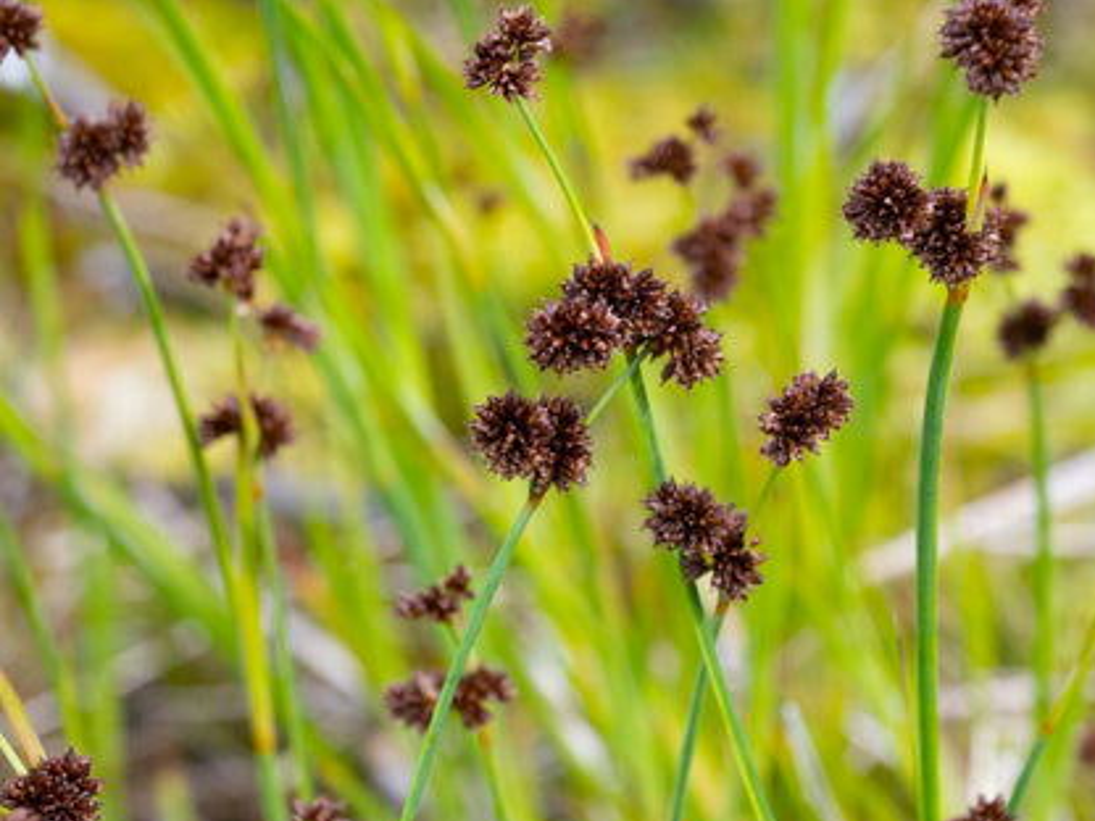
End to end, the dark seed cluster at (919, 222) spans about 14 millimeters.
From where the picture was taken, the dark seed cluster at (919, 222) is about 182 millimeters away.
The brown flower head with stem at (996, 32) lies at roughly 181 millimeters from the camera.
